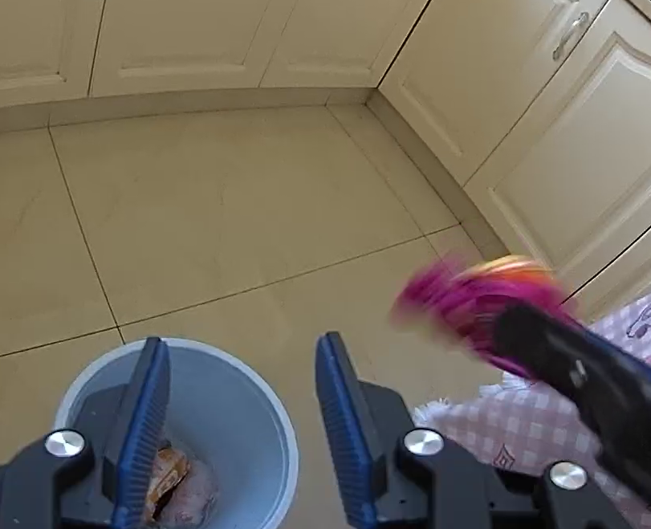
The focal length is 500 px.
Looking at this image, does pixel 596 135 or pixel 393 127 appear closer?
pixel 596 135

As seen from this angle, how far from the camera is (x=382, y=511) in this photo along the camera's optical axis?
74 mm

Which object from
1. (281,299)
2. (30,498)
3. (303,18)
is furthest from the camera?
(303,18)

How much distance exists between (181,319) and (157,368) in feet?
2.420

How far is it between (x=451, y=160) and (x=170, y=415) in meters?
1.010

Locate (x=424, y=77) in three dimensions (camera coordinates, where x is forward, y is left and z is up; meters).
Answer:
(1.304, -0.291, 0.515)

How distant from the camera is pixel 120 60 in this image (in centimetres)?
85.7

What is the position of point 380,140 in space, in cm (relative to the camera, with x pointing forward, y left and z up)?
(142.3, -16.7, 36.2)

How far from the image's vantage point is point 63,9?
0.682 metres

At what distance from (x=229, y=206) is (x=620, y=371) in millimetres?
955

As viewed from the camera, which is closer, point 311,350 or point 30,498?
point 30,498

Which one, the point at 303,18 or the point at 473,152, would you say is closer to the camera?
the point at 303,18

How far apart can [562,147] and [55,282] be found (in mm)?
1109

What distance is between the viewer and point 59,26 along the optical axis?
2.329 ft

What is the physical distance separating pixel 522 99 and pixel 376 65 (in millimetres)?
450

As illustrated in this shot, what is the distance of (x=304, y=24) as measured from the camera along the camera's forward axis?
105.1cm

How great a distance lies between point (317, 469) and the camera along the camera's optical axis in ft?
2.530

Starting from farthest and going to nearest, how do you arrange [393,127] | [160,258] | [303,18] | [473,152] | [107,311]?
[393,127] → [473,152] → [303,18] → [160,258] → [107,311]

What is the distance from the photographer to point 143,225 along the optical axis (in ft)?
2.905

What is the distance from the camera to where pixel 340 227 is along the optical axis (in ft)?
3.700

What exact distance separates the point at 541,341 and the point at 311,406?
0.733 meters

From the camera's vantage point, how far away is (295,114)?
1313mm

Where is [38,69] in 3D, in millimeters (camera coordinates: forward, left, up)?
(755, 525, 363)
